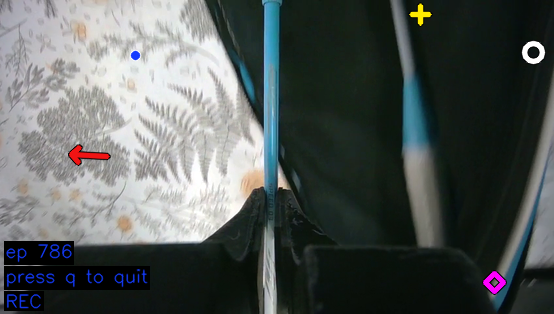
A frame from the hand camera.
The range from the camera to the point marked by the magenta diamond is 241 mm.
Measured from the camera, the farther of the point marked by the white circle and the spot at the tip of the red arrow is the spot at the tip of the red arrow.
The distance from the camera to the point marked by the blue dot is 256 mm.
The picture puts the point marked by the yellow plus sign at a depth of 201 mm.
